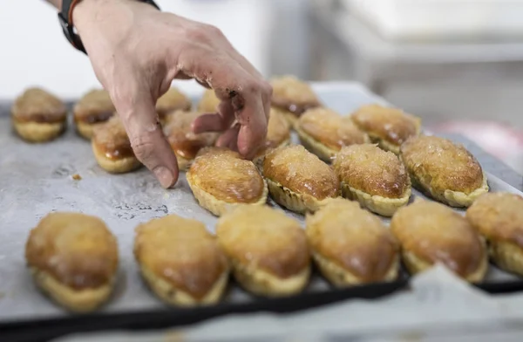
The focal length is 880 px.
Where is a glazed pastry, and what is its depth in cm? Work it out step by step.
Pixel: (73, 259)
Edges: (47, 215), (99, 305)
Size in the image = sqrt((99 - 47)^2 + (305 - 215)^2) = 104 px
True size ≈ 6.3 cm
Depth = focal length * true size / size in the image = 880 * 6.3 / 104 = 53.3 cm
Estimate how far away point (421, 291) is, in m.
0.506
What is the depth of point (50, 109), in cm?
77.6
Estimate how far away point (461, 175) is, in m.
0.659
